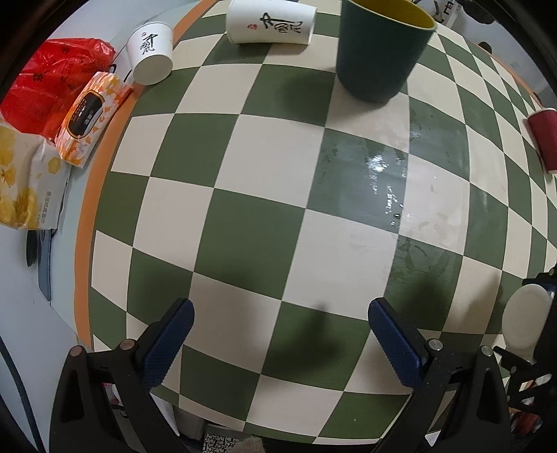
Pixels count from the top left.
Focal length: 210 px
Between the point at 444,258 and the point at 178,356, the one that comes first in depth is the point at 444,258.
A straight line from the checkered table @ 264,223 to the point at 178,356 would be 6.1 inches long.
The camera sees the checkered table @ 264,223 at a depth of 6.4 inches.
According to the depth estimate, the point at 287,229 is 6.4 inches from the camera.
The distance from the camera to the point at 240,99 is 6.8 inches.
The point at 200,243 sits 6.7 inches from the camera.
